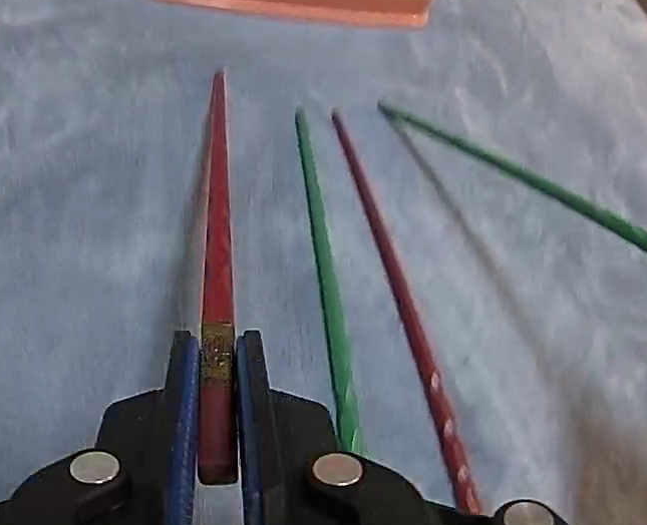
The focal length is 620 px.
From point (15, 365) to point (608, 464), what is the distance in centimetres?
24.7

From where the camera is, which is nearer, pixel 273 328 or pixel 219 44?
pixel 273 328

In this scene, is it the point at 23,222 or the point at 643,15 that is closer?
the point at 23,222

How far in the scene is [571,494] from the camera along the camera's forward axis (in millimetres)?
235

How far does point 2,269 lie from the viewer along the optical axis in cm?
20.5

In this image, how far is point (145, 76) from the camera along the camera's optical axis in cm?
27.8

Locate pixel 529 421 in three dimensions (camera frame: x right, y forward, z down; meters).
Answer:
(0.088, 0.247, 0.068)

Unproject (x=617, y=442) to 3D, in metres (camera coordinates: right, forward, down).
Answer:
(0.138, 0.256, 0.085)

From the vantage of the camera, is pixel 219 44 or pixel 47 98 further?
pixel 219 44

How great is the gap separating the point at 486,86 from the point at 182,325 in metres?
0.24

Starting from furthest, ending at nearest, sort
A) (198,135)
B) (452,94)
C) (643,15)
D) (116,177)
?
(643,15)
(452,94)
(198,135)
(116,177)

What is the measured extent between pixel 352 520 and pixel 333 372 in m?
0.16

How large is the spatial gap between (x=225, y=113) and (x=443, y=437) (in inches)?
6.69

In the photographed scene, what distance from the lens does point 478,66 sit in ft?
1.22

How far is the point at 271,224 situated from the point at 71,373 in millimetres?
103

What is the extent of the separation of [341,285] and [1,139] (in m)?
0.16

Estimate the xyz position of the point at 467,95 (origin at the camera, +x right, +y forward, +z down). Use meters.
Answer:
(0.088, 0.350, -0.096)

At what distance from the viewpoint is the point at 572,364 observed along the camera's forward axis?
0.27 meters

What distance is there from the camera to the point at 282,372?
0.733 ft

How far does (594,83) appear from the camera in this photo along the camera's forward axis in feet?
1.35

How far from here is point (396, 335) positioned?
0.25m

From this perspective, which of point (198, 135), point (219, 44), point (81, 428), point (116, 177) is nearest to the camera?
point (81, 428)

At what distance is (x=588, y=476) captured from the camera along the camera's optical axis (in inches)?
9.52
